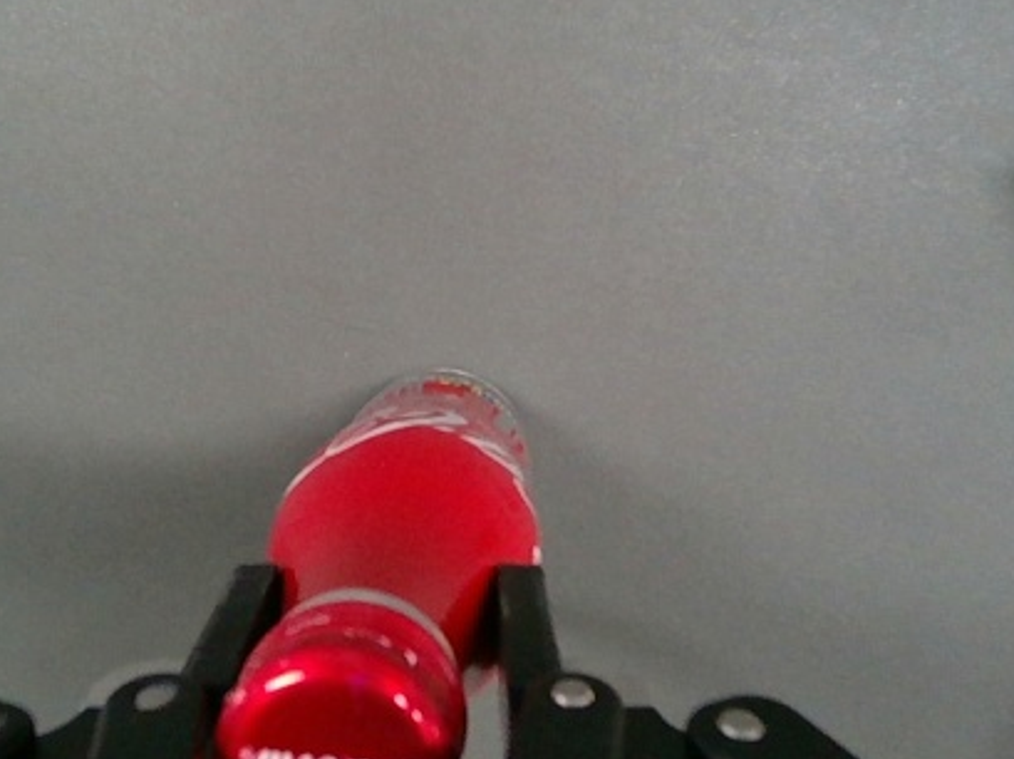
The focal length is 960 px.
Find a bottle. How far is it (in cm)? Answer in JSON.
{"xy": [343, 720], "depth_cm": 11.4}
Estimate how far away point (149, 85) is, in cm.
29.1
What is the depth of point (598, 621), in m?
0.291
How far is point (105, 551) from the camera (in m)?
0.295
